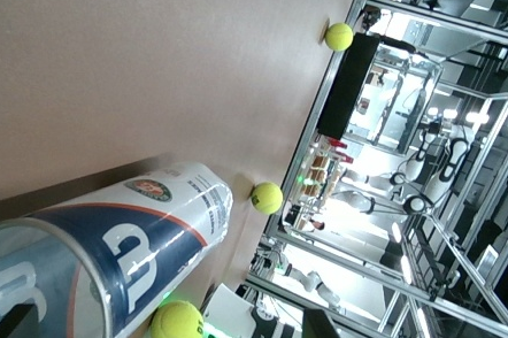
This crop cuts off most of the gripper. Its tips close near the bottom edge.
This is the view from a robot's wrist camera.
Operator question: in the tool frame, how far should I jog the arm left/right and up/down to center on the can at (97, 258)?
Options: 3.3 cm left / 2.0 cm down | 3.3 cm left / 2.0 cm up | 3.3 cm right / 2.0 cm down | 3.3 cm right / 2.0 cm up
3.3 cm left / 2.0 cm up
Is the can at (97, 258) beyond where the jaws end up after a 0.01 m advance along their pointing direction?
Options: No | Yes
Yes
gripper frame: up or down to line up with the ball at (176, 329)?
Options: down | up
down
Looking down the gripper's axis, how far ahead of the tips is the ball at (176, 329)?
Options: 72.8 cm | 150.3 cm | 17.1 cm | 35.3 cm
35.3 cm
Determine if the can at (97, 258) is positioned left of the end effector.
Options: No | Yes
Yes
